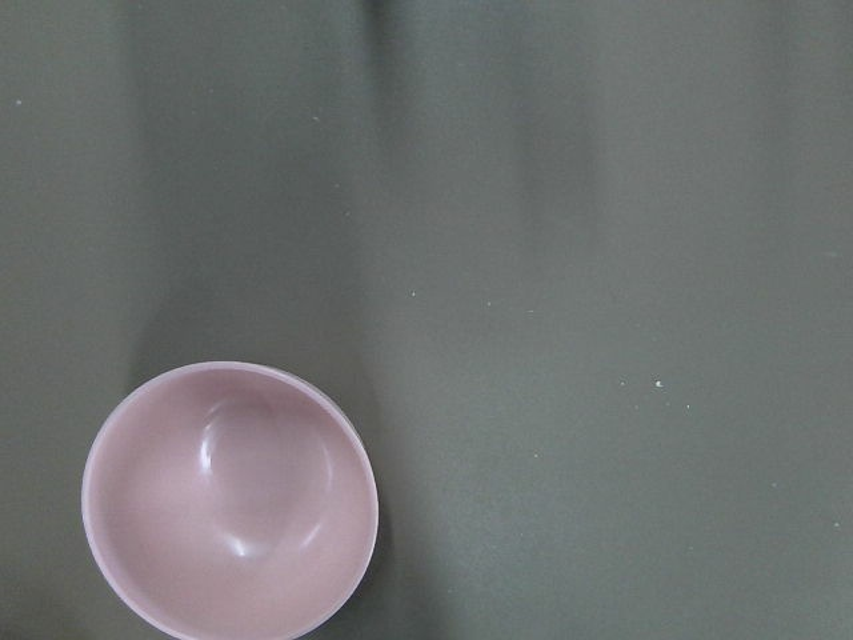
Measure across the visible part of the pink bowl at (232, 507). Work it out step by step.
True size ≈ 13.4 cm
Edge pixels: (83, 501), (376, 501)
Size in pixels = 376 - 83 = 293 px
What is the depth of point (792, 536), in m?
0.329
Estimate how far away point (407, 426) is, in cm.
32.9
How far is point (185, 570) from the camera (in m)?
0.310
